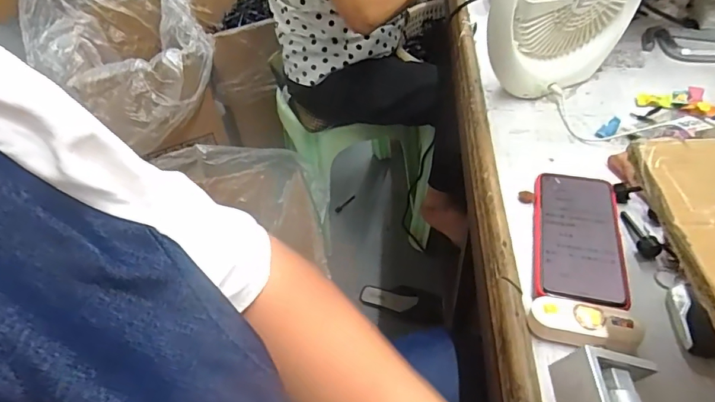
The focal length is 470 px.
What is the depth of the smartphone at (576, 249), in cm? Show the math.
Opposite edges: (581, 177), (581, 301)
True size across the view ≈ 11.9 cm
Size in the image = 301 - 177 = 124 px
Distance = focal length · true size / size in the image = 470 · 11.9 / 124 = 45.1 cm
